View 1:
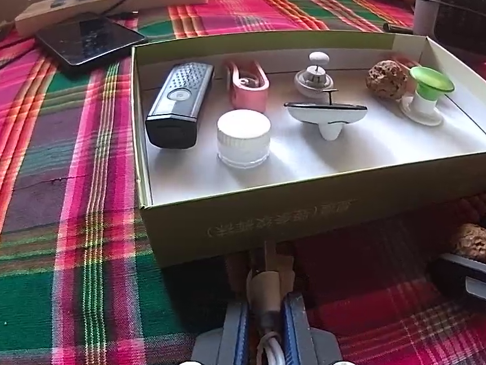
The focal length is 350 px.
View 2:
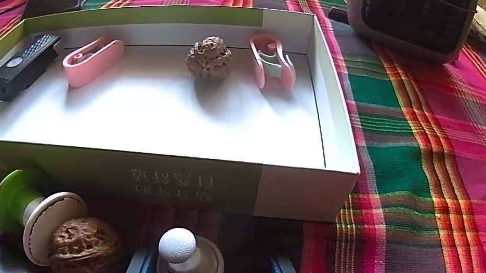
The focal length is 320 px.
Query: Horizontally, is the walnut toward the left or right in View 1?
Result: Right.
